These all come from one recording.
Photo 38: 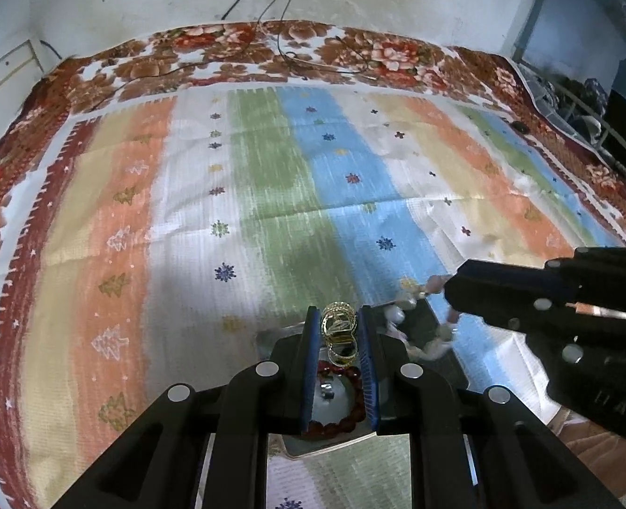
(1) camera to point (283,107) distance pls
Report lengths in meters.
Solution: 0.519 m
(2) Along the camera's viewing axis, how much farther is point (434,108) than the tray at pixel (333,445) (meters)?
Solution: 0.446 m
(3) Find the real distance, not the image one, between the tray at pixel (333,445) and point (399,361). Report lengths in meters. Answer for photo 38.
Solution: 0.171 m
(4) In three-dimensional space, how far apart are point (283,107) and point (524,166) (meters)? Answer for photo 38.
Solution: 0.587 m
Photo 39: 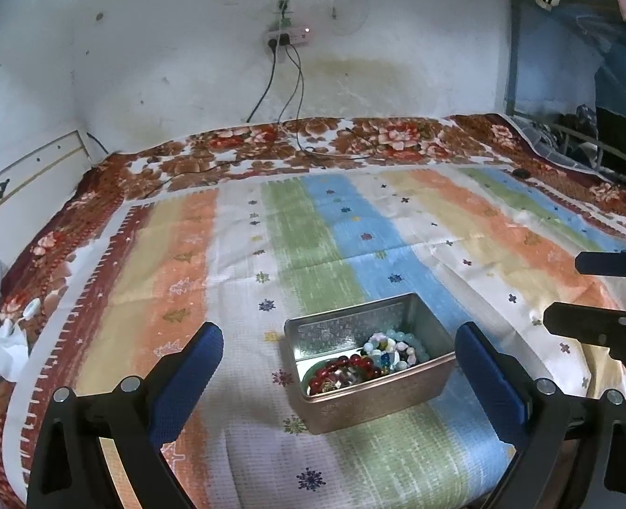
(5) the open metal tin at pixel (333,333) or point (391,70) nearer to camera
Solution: The open metal tin at pixel (333,333)
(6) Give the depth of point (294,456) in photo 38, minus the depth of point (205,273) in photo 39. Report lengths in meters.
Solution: -0.247 m
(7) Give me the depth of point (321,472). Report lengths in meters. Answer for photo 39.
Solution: 0.194 m
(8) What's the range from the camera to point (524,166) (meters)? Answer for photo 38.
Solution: 0.547 m
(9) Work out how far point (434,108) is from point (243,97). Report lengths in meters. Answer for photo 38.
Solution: 0.488 m
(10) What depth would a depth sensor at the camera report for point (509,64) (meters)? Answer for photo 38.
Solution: 0.860 m
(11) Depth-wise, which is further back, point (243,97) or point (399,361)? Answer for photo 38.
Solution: Point (243,97)
